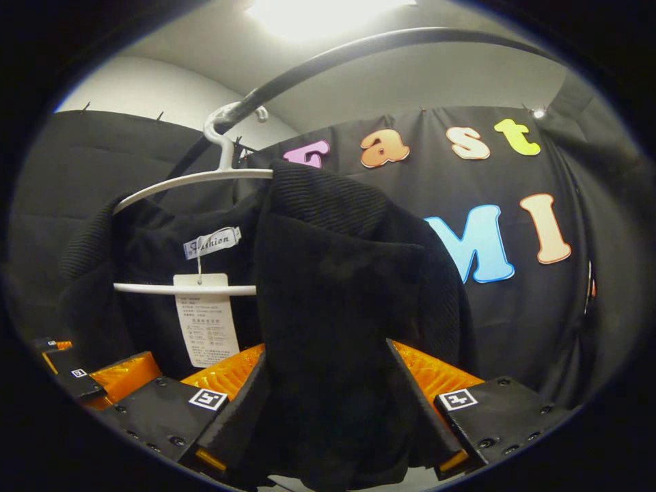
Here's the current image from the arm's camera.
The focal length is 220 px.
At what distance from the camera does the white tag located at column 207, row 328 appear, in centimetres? Around 14.8 cm.
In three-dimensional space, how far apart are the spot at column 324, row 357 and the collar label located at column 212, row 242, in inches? Looks like 5.3 in.
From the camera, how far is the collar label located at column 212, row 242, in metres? Its depth is about 0.167 m.
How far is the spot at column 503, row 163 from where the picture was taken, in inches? Depth: 24.0 in.
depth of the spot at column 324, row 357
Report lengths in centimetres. 12.7 cm, roughly.
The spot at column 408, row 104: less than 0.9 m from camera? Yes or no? No.
